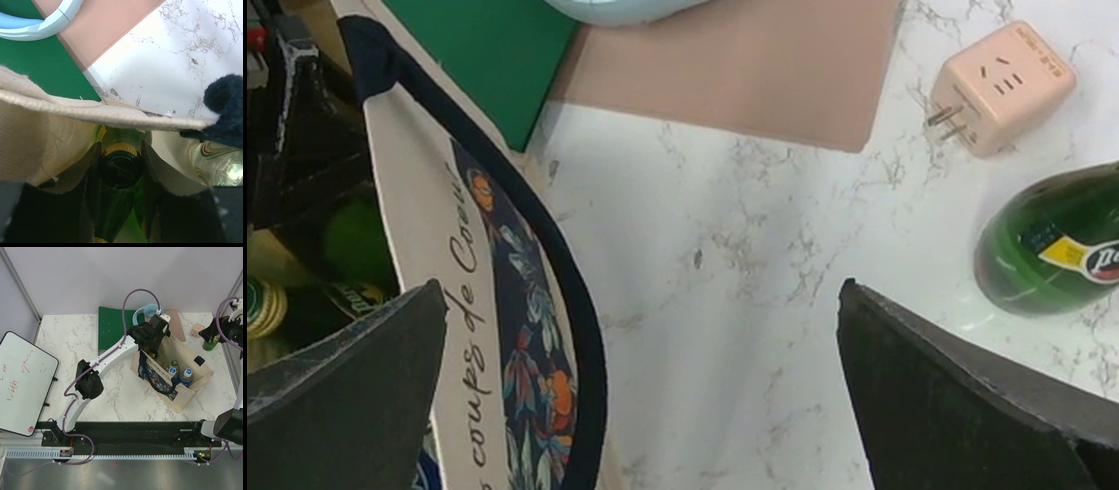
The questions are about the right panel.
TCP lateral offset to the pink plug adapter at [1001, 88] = 21.6 cm to the right
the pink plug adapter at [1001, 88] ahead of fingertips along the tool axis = 24.3 cm
